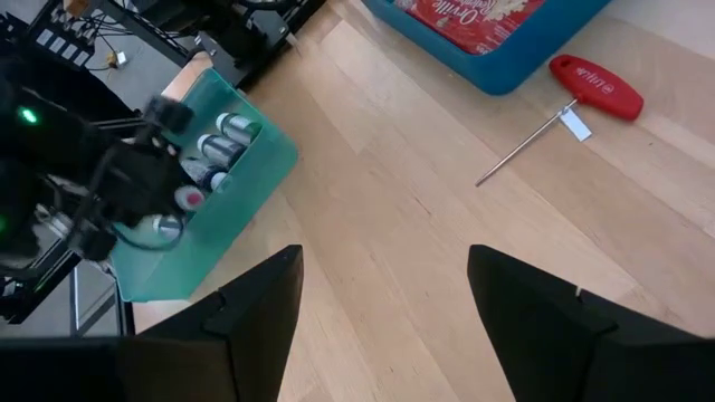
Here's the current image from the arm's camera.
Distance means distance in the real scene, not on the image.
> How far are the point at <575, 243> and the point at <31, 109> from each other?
Roughly 42 cm.
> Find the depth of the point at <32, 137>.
Roughly 28 cm.
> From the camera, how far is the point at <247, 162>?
Roughly 38 cm.
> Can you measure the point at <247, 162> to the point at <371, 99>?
Roughly 15 cm.
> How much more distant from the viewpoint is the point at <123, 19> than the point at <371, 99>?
Roughly 111 cm.
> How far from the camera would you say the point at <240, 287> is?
Roughly 8 cm.
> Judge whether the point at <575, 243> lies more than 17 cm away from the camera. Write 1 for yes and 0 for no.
1
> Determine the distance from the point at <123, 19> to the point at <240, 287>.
Roughly 188 cm.
